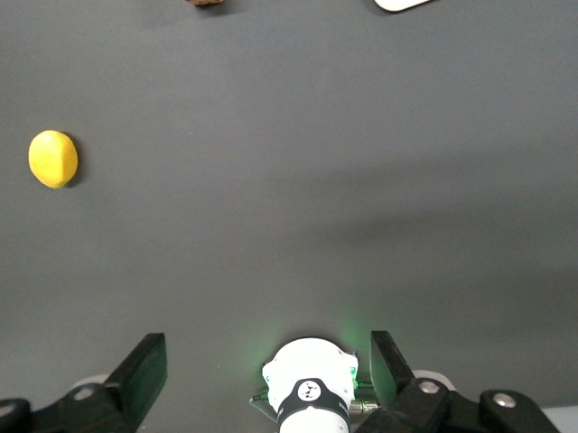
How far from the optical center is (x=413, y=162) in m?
0.519

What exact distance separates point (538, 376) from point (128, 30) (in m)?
0.896

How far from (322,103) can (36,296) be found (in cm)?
59.5

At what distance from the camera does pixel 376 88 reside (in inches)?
18.94

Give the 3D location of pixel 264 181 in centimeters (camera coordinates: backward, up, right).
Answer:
(-53.8, 6.1, -4.2)

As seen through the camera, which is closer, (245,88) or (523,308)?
(245,88)

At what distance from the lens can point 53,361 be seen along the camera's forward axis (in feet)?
2.206

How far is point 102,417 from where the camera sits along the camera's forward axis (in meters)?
0.089

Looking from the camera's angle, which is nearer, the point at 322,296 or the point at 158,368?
the point at 158,368

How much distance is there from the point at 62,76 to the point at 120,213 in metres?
0.209

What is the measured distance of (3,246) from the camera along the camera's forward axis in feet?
1.923

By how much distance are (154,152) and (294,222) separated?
0.782 feet

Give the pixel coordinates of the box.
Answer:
(206, 3)

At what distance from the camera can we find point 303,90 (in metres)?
0.484

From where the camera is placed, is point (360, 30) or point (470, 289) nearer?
point (360, 30)

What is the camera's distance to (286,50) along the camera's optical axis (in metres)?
0.465

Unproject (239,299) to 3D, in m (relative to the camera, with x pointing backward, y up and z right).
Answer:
(-0.620, -0.140, -0.092)

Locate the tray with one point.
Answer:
[402, 4]

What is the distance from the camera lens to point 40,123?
1.662 feet
